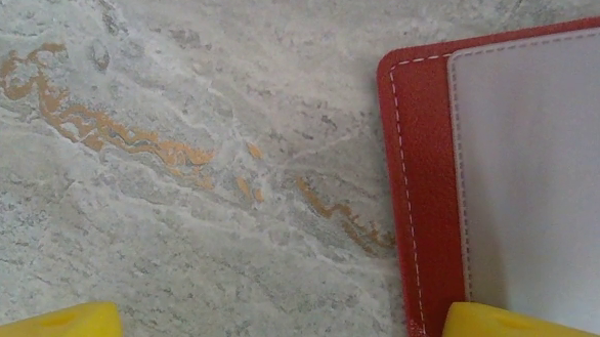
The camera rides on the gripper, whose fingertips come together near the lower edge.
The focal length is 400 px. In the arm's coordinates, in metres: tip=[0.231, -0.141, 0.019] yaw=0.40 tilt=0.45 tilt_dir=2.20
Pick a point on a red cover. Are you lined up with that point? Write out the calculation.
Red cover: pixel (412, 75)
Going straight down, the gripper lands at: (286, 313)
Gap right in the picture ≈ 0.030 m
Gap up in the picture ≈ 0.058 m
Picture right, in the arm's axes = (cos(yaw), sin(yaw)) = (cos(0.40), sin(0.40)) = (0.921, 0.389)
Picture up, in the arm's axes = (-sin(yaw), cos(yaw)) = (-0.389, 0.921)
Move = gap right × picture right + gap up × picture up = 0.030 × (0.921, 0.389) + 0.058 × (-0.389, 0.921) = (0.005, 0.065) m
Target = tip + move = (0.231, -0.141) + (0.005, 0.065) = (0.236, -0.076) m
Distance to move = √(0.005² + 0.065²) = 0.065 m
Lined up (within 0.02 m)? 0.065 ≥ 0.02, so no
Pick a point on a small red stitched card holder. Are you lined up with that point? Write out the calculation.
Small red stitched card holder: pixel (491, 117)
Going straight down, the gripper lands at: (286, 313)
Gap right in the picture ≈ 0.048 m
Gap up in the picture ≈ 0.048 m
Picture right, in the arm's axes = (cos(yaw), sin(yaw)) = (cos(0.40), sin(0.40)) = (0.921, 0.389)
Picture up, in the arm's axes = (-sin(yaw), cos(yaw)) = (-0.389, 0.921)
Move = gap right × picture right + gap up × picture up = 0.048 × (0.921, 0.389) + 0.048 × (-0.389, 0.921) = (0.026, 0.063) m
Target = tip + move = (0.231, -0.141) + (0.026, 0.063) = (0.257, -0.078) m
Distance to move = √(0.026² + 0.063²) = 0.068 m
Lined up (within 0.02 m)? 0.068 ≥ 0.02, so no
